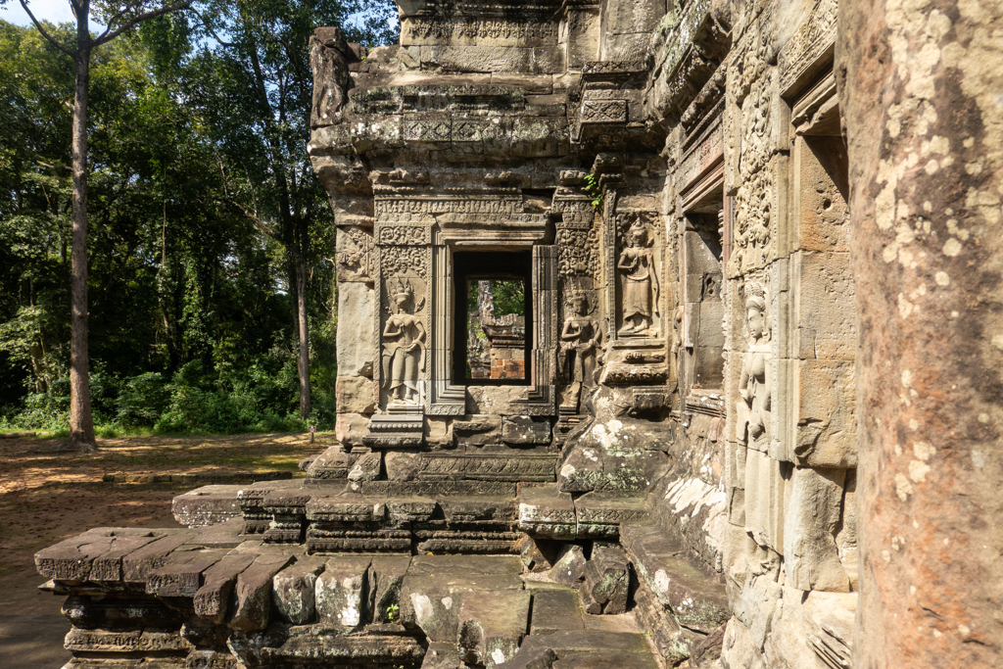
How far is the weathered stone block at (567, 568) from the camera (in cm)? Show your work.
Edges: (575, 544), (562, 584)
True size ≈ 31.2 cm
Apparent size = √((575 − 562)² + (584 − 544)²) = 42 px
Focal length ≈ 610 px
Distance from the camera = focal length × true size ÷ apparent size = 610 × 31.2 ÷ 42 = 453.1 cm
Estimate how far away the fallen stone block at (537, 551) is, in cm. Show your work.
Edges: (520, 549), (558, 549)
True size ≈ 28.9 cm
Apparent size = 558 − 520 = 38 px
Distance from the camera = focal length × true size ÷ apparent size = 610 × 28.9 ÷ 38 = 463.9 cm
